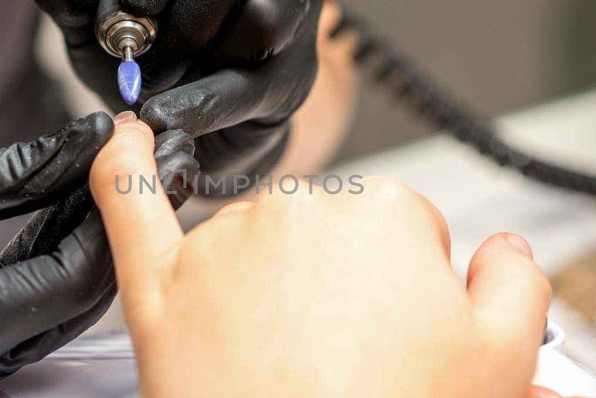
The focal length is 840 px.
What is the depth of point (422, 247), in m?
0.20
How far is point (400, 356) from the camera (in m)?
0.19
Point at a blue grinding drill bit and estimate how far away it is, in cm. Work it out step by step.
Pixel: (129, 78)
Edges: (127, 46), (130, 105)
Span in the image = sqrt((130 - 127)^2 + (105 - 46)^2) = 59 px
True span: about 1.7 cm
Distance from the camera = focal length * true span / span in the image = 840 * 1.7 / 59 = 24.2 cm
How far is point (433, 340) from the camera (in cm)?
19.0
